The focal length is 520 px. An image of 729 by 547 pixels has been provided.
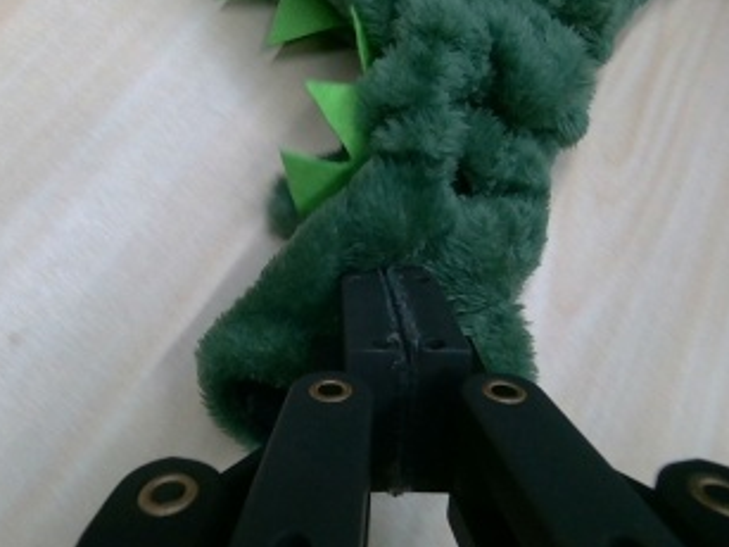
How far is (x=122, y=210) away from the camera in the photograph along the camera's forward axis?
0.360 ft

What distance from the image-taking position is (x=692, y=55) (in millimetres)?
177

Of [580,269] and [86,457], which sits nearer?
[86,457]

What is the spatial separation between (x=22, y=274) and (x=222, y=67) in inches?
2.62

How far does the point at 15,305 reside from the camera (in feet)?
0.323

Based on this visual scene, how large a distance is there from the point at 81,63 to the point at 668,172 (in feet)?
0.535

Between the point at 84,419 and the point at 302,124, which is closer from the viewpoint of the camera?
the point at 84,419

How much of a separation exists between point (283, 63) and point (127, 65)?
38mm

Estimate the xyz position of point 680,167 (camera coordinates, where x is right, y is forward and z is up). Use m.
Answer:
(0.095, 0.160, 0.032)

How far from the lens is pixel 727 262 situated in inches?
6.06

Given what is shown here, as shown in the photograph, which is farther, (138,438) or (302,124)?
(302,124)

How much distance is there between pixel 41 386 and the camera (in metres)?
0.096

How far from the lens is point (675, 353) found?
0.139 m

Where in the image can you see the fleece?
(454,143)

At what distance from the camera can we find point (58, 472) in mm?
93

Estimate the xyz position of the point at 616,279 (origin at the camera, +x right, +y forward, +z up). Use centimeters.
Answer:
(6.7, 14.1, -0.2)

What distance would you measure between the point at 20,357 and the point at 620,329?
0.457 ft

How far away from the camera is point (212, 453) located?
0.287ft
